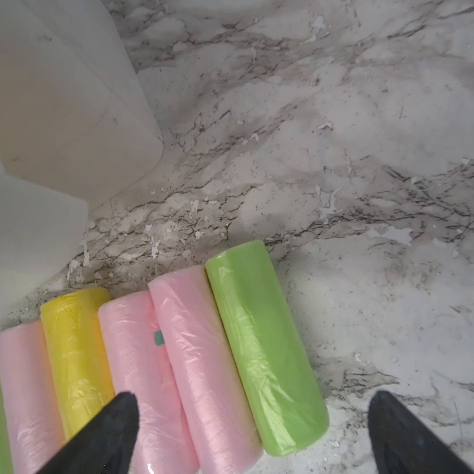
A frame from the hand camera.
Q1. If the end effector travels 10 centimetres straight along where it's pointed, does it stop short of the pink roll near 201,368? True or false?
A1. false

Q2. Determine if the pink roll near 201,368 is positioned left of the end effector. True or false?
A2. true

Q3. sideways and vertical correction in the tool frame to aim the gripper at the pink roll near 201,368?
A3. left 3.0 centimetres; down 6.5 centimetres

